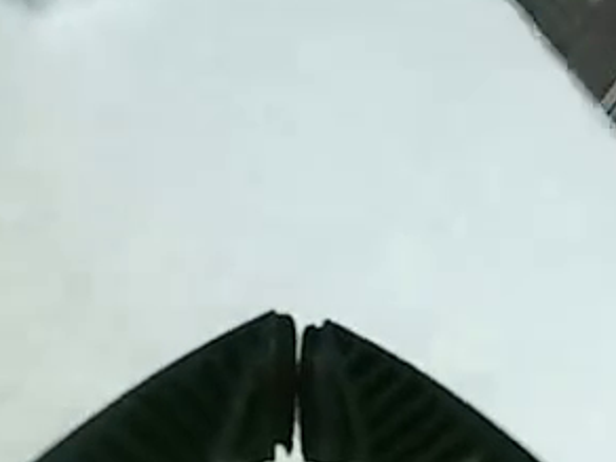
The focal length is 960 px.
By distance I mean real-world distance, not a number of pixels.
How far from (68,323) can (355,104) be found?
16.5 centimetres

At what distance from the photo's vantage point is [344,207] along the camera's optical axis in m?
0.406

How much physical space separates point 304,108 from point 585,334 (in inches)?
7.21

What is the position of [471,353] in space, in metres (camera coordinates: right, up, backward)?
(0.073, -0.054, -0.428)

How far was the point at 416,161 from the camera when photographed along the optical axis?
43.5 cm

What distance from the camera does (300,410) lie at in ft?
0.414

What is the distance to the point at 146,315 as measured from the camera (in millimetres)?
343

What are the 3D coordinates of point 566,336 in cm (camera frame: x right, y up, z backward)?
(12.5, -5.1, -46.4)

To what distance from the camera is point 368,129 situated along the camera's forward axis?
1.389 feet

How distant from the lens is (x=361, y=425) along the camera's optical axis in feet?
0.349

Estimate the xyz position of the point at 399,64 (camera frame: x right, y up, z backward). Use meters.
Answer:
(0.043, 0.078, -0.443)

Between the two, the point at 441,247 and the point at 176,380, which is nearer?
the point at 176,380

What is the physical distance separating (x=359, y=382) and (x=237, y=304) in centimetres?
25.5

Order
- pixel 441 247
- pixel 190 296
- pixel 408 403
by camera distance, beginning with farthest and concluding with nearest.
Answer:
pixel 441 247 → pixel 190 296 → pixel 408 403

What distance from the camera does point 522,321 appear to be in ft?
1.476

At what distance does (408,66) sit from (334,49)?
0.042 meters

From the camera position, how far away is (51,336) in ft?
1.059

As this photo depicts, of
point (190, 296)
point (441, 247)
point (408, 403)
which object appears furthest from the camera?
point (441, 247)

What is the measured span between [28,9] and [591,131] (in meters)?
0.300

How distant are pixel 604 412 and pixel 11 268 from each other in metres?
0.293

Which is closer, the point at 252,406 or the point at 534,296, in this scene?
the point at 252,406

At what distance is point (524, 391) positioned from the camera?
1.446 feet
